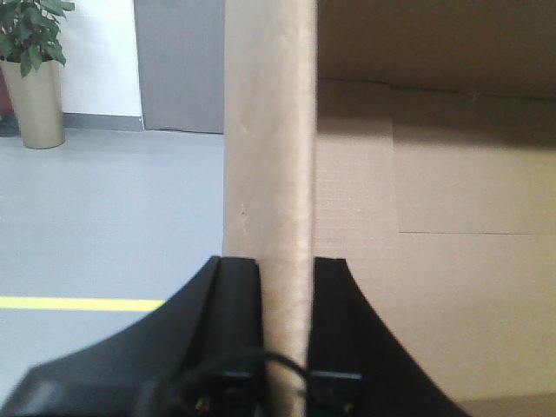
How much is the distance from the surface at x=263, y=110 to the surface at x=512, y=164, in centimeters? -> 33.7 cm
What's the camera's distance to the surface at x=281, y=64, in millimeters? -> 110 mm
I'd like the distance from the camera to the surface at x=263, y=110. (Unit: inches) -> 4.4 in
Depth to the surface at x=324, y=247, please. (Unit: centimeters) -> 37.5 cm
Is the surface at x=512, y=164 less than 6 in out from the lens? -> no
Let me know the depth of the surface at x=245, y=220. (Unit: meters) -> 0.132 m
